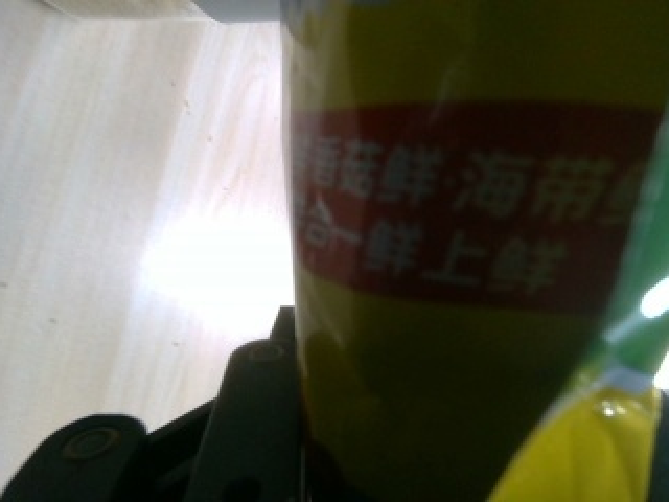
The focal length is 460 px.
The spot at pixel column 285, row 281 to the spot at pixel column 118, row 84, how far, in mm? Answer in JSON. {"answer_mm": 241}
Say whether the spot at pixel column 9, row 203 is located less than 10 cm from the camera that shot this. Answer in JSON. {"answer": false}
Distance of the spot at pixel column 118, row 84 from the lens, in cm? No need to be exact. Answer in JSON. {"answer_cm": 21}
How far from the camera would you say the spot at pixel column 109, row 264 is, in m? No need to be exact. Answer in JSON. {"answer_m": 0.22}
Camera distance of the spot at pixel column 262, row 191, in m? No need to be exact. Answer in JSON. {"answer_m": 0.35}
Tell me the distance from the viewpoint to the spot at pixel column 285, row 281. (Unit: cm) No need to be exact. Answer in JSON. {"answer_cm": 42}
